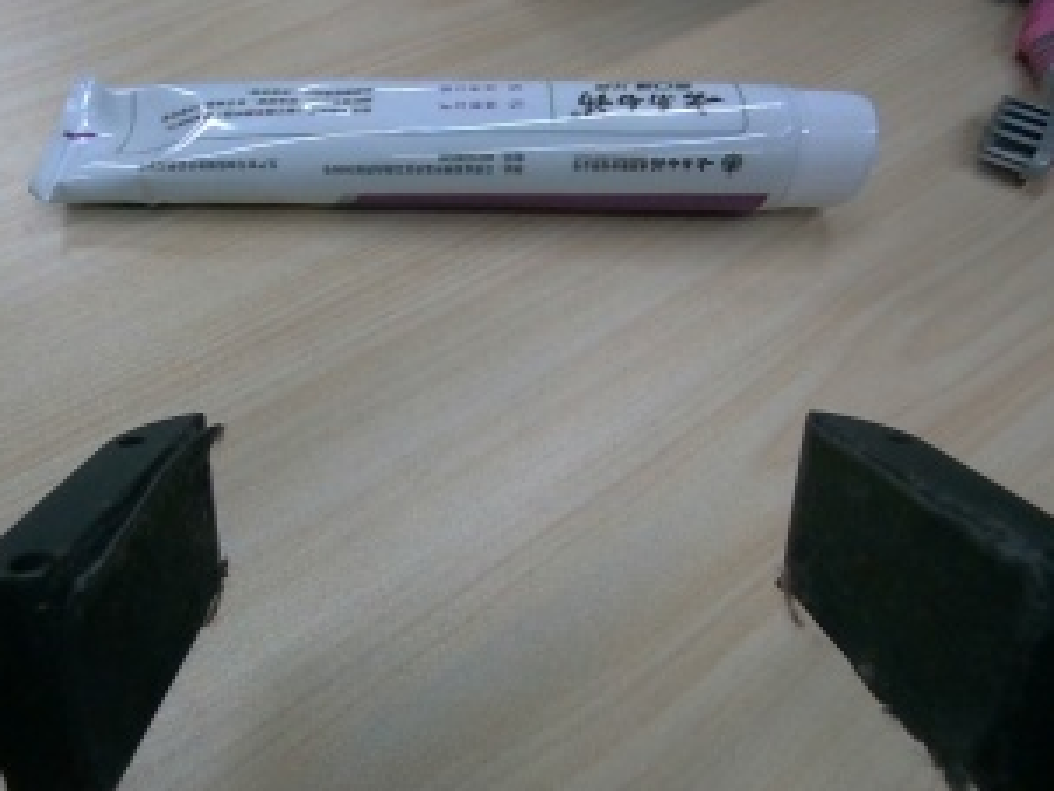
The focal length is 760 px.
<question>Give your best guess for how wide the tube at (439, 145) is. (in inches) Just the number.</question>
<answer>1.2</answer>
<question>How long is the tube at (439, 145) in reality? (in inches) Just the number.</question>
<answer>7.9</answer>
